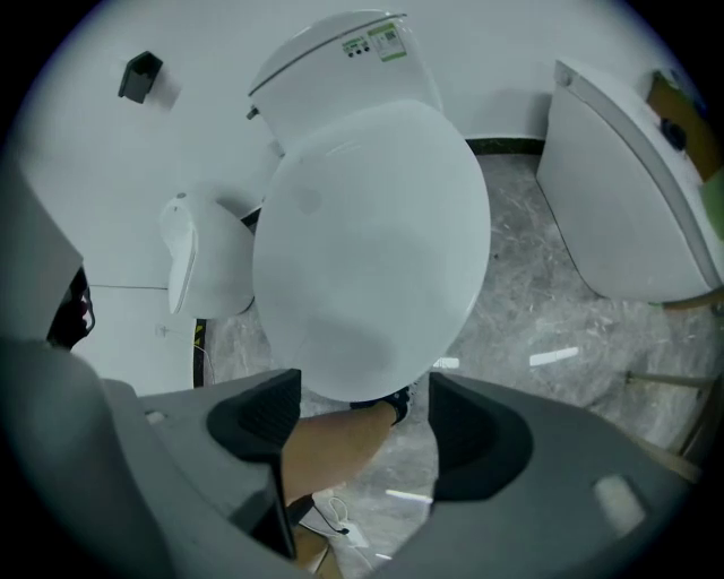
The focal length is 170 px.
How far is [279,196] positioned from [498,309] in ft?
2.169

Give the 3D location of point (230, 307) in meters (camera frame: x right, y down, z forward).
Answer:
(-0.760, 0.108, 0.832)

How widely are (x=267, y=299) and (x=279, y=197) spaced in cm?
18.5

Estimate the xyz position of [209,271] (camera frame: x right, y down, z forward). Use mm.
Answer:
(-748, -80, 667)

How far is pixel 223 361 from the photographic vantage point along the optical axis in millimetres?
998

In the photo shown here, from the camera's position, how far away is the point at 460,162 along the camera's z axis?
157 millimetres

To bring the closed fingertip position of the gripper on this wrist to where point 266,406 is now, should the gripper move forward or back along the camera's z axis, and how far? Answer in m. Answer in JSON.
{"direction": "back", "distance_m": 0.049}

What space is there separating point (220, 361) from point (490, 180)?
6.522ft

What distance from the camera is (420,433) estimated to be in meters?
0.472

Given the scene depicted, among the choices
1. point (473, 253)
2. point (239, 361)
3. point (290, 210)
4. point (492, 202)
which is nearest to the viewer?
point (473, 253)

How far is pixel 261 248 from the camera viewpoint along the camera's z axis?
260 millimetres

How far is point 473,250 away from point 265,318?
0.283 meters

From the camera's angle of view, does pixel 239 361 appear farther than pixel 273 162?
Yes

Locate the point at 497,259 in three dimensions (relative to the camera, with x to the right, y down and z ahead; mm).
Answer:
(468, -100, 500)

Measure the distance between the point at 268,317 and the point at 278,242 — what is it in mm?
118

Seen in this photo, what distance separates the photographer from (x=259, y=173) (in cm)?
75.9

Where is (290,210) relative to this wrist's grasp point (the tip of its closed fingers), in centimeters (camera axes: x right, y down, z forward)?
(-11.4, -18.2, 15.1)

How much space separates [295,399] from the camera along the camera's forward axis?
80 mm

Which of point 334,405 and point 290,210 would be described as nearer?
point 290,210

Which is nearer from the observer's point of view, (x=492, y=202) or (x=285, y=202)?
(x=285, y=202)

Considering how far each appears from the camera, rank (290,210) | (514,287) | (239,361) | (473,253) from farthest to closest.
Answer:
1. (239,361)
2. (514,287)
3. (290,210)
4. (473,253)

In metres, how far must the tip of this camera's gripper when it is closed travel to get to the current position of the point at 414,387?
0.532

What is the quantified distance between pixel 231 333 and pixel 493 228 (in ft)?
5.212

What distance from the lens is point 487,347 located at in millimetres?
450

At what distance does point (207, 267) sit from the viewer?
2.153ft

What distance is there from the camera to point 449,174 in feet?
0.536

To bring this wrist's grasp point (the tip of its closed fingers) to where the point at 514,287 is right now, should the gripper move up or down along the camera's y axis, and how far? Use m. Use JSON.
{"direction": "up", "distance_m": 0.055}
